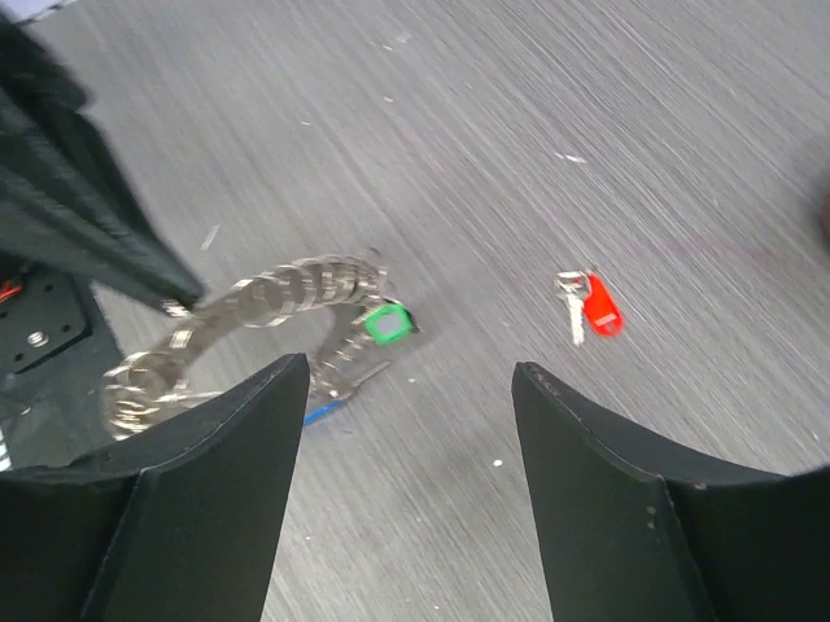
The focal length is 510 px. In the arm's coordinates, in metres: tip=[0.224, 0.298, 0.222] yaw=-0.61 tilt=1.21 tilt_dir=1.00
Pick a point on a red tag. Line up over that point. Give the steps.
Red tag: at (603, 316)
Where the gripper would land: (441, 436)
Error right in the image ~ 0.114 m
Error up in the image ~ 0.082 m
Image right, in the arm's axes = (cos(yaw), sin(yaw)) = (cos(-0.61), sin(-0.61)) = (0.820, -0.573)
Image up, in the arm's axes = (-sin(yaw), cos(yaw)) = (0.573, 0.820)
Move = error right * image right + error up * image up = 0.114 * (0.820, -0.573) + 0.082 * (0.573, 0.820) = (0.140, 0.002) m
New position = tip + move = (0.224, 0.298) + (0.140, 0.002) = (0.364, 0.300) m
Distance to move = sqrt(0.140**2 + 0.002**2) = 0.140 m
Lined up before moving (within 0.02 m)? 0.140 >= 0.02, so no
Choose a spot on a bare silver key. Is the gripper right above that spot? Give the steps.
Bare silver key: at (575, 285)
Where the gripper would land: (441, 436)
Error right in the image ~ 0.097 m
Error up in the image ~ 0.106 m
Image right, in the arm's axes = (cos(yaw), sin(yaw)) = (cos(-0.61), sin(-0.61)) = (0.820, -0.573)
Image up, in the arm's axes = (-sin(yaw), cos(yaw)) = (0.573, 0.820)
Move = error right * image right + error up * image up = 0.097 * (0.820, -0.573) + 0.106 * (0.573, 0.820) = (0.140, 0.031) m
New position = tip + move = (0.224, 0.298) + (0.140, 0.031) = (0.364, 0.329) m
Distance to move = sqrt(0.140**2 + 0.031**2) = 0.143 m
Lined up (within 0.02 m)? 0.143 >= 0.02, so no
